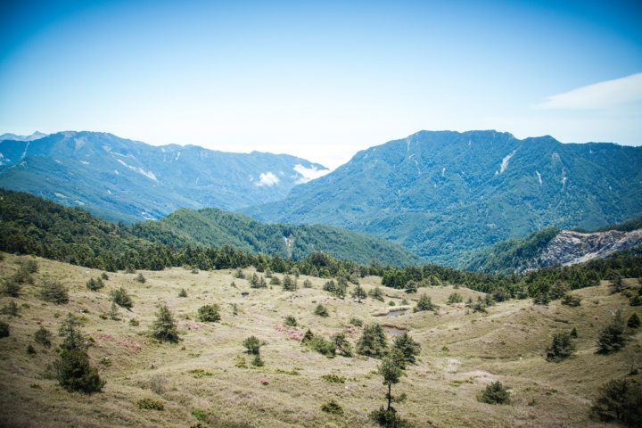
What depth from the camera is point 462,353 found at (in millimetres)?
72125

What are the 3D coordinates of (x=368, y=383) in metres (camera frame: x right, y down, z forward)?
(7.23, 25.73, 49.12)

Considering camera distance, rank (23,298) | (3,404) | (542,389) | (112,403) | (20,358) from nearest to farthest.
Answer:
(3,404)
(112,403)
(20,358)
(542,389)
(23,298)

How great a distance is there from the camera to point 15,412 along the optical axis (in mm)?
25891

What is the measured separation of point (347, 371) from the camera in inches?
2164

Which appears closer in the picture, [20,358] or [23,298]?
[20,358]

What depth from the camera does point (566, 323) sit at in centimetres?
7800

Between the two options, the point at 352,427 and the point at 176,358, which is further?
the point at 176,358

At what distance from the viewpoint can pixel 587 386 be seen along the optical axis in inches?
1914

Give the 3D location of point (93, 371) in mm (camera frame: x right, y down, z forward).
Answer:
(-23887, 16501, 34000)

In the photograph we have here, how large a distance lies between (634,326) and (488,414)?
47071 millimetres

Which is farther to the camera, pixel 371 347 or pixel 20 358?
pixel 371 347

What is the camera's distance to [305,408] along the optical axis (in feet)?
125

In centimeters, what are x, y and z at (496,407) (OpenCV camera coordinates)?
(2369, 2610, 4384)

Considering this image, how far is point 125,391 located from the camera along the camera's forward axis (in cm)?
3500

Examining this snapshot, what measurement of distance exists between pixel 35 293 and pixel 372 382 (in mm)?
66441

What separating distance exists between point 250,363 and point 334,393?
15585 millimetres

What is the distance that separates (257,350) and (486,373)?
138ft

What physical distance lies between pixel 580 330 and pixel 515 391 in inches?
1519

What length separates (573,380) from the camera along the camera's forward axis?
5194cm

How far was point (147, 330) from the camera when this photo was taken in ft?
195

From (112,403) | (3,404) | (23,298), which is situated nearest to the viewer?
(3,404)

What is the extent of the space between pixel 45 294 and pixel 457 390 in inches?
2990
